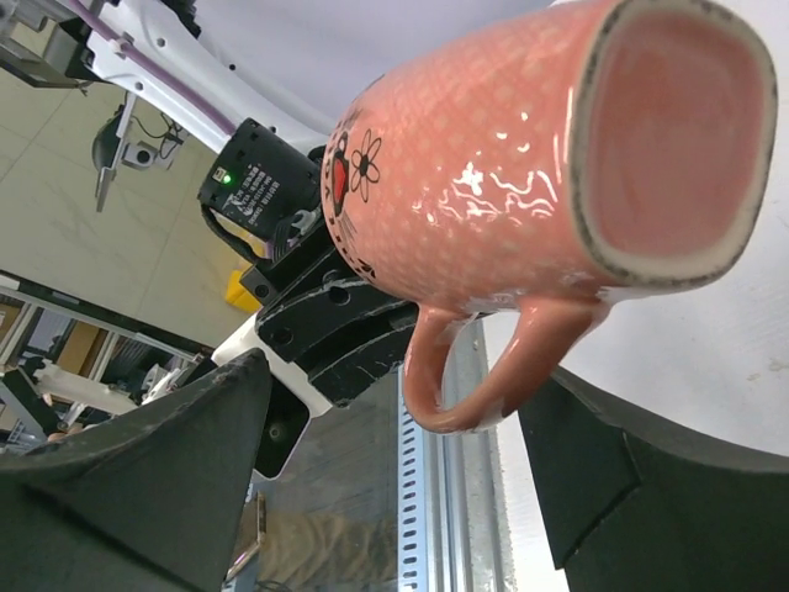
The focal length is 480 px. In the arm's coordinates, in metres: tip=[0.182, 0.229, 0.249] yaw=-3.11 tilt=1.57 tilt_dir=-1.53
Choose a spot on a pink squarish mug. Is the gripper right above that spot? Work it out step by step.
Pink squarish mug: at (571, 157)
Where the gripper would land: (708, 503)
Error right in the picture ~ 0.084 m (as if seen from straight overhead; perspective puts the point's pixel left of the landing spot)
Error up in the picture ~ -0.026 m (as if seen from straight overhead; perspective puts the point's pixel above the landing spot)
Picture right, in the arm's axes = (cos(yaw), sin(yaw)) = (cos(-3.11), sin(-3.11)) = (-1.000, -0.032)
Picture up, in the arm's axes = (-sin(yaw), cos(yaw)) = (0.032, -1.000)
Move = error right * picture right + error up * picture up = 0.084 * (-1.000, -0.032) + (-0.026) * (0.032, -1.000) = (-0.085, 0.023) m
Goal = tip + move = (0.182, 0.229) + (-0.085, 0.023) = (0.097, 0.252) m
Distance to move = sqrt((-0.085)**2 + 0.023**2) = 0.088 m
Lined up (within 0.02 m)? 0.088 >= 0.02, so no
